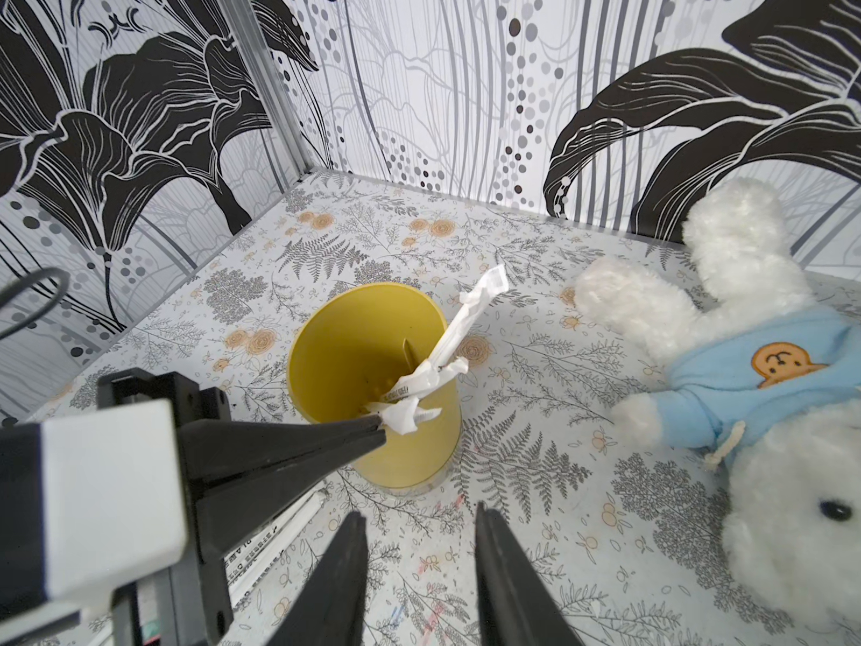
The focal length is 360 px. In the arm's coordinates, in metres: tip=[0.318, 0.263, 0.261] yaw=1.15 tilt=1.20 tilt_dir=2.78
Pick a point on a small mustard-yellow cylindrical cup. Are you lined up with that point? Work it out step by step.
Small mustard-yellow cylindrical cup: pixel (364, 342)
Going straight down, the gripper lands at: (478, 624)
Offset right in the picture ≈ -0.077 m
Offset up in the picture ≈ 0.176 m
Picture right, in the arm's axes = (cos(yaw), sin(yaw)) = (cos(1.15), sin(1.15)) = (0.408, 0.913)
Picture up, in the arm's axes = (-sin(yaw), cos(yaw)) = (-0.913, 0.408)
Move = offset right × picture right + offset up × picture up = -0.077 × (0.408, 0.913) + 0.176 × (-0.913, 0.408) = (-0.192, 0.002) m
Target = tip + move = (0.318, 0.263) + (-0.192, 0.002) = (0.126, 0.265) m
Length of the move = √((-0.192)² + 0.002²) = 0.192 m
Lined up (within 0.02 m)? 0.192 ≥ 0.02, so no
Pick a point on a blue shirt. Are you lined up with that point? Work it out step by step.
Blue shirt: pixel (798, 364)
Going straight down, the gripper lands at: (478, 624)
Offset right in the picture ≈ 0.239 m
Offset up in the picture ≈ 0.124 m
Picture right, in the arm's axes = (cos(yaw), sin(yaw)) = (cos(1.15), sin(1.15)) = (0.408, 0.913)
Picture up, in the arm's axes = (-sin(yaw), cos(yaw)) = (-0.913, 0.408)
Move = offset right × picture right + offset up × picture up = 0.239 × (0.408, 0.913) + 0.124 × (-0.913, 0.408) = (-0.016, 0.269) m
Target = tip + move = (0.318, 0.263) + (-0.016, 0.269) = (0.302, 0.532) m
Length of the move = √((-0.016)² + 0.269²) = 0.269 m
Lined up (within 0.02 m)? 0.269 ≥ 0.02, so no
